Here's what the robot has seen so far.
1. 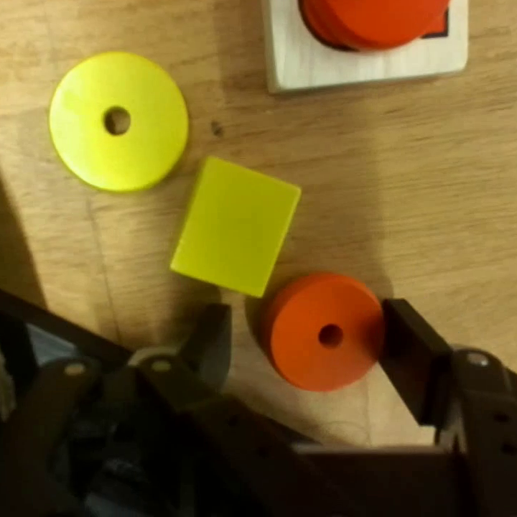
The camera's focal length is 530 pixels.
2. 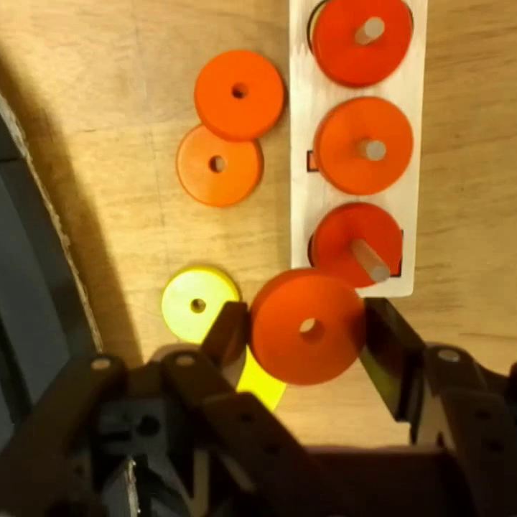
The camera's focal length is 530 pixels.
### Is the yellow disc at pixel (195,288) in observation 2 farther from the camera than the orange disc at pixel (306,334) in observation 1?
Yes.

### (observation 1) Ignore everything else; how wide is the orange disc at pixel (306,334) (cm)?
3.6 centimeters.

